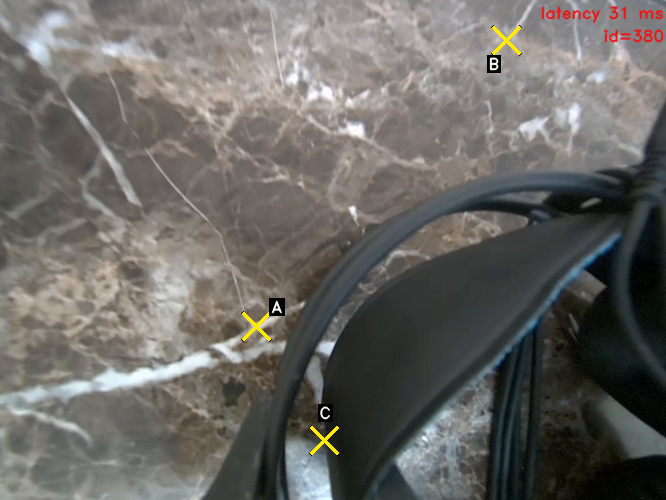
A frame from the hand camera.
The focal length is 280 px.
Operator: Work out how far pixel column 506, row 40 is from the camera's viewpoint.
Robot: Approximately 15.1 cm.
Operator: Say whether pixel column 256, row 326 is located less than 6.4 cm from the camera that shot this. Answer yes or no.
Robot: No.
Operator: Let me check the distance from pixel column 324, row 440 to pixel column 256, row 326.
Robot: approx 4.8 cm
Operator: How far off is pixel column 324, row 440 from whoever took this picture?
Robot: Looks like 10.7 cm.
